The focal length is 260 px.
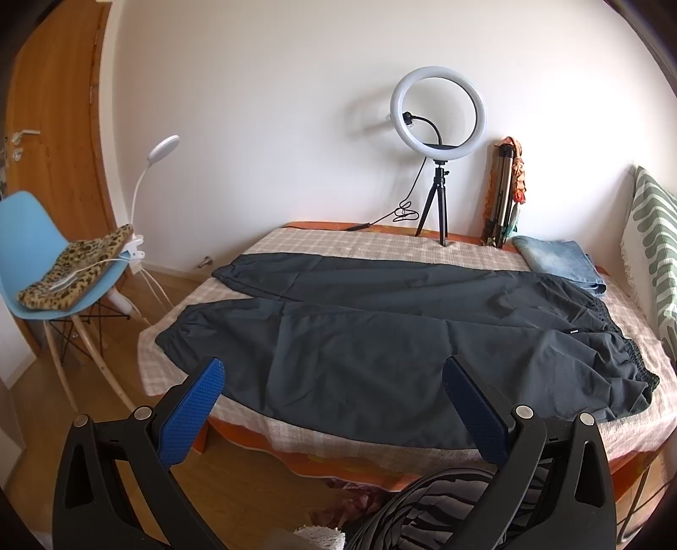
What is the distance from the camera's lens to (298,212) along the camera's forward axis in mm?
878

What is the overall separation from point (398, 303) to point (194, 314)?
1.202 feet

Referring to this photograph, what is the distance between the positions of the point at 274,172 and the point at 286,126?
169 mm

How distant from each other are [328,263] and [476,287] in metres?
0.318

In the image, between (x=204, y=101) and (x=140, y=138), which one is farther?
(x=140, y=138)

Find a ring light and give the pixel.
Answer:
(438,112)

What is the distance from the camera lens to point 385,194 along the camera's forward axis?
0.750 meters

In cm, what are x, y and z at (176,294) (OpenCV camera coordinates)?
(-81.7, 7.4, 117.5)

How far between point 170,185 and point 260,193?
1.770 feet

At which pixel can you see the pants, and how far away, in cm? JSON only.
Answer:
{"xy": [381, 339], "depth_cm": 35.9}

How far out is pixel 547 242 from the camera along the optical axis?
1.942ft

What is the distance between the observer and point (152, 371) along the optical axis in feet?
1.296

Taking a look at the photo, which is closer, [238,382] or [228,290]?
[238,382]

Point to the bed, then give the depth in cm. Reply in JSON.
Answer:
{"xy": [339, 246], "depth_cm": 66.7}

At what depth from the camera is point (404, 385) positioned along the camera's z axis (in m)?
0.289

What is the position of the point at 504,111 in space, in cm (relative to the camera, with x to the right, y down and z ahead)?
(47.1, -46.4, 48.7)

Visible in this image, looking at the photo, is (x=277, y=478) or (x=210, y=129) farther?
(x=210, y=129)

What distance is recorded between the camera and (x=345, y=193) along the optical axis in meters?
0.787

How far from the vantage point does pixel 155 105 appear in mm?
786

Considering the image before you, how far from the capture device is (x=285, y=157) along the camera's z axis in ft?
2.562
